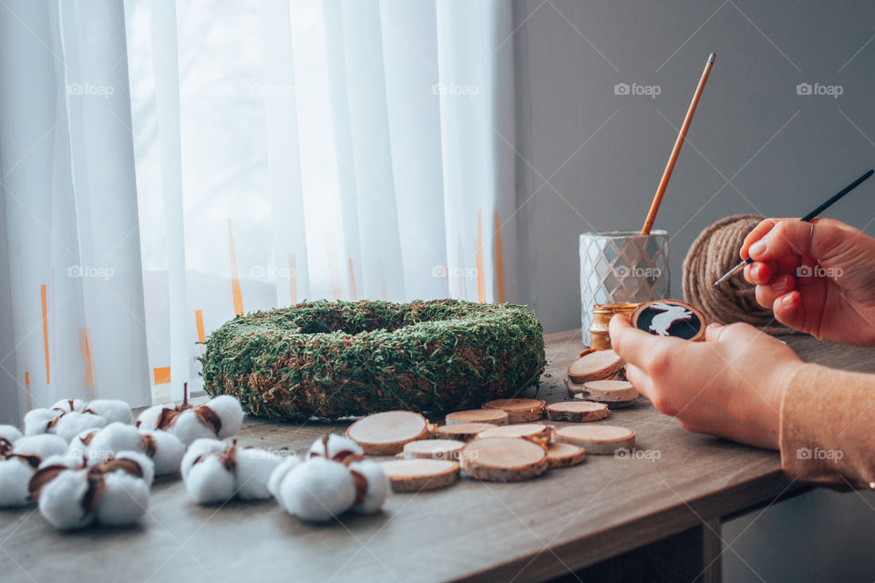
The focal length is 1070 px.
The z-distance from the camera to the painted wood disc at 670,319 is 70.7 centimetres.
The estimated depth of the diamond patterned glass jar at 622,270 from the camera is 85.9 centimetres.
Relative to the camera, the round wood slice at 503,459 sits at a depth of 59.3 centimetres.
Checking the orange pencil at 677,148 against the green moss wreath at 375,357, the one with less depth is the green moss wreath.
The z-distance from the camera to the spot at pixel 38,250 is 87.2 centimetres.
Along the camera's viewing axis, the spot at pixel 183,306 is 94.8 centimetres out.
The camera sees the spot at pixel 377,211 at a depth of 106.7 centimetres.
